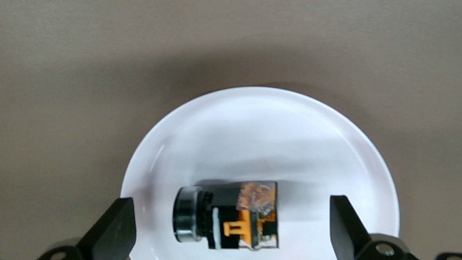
**Identify whether the end effector should move up or down in the wrist image to point at the plate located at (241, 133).**
up

**What's the approach distance from the fingertips to the plate?**
0.060 m

**Which way, and how far, should the hand shift sideways to be centered on the plate?**
right by 0.003 m

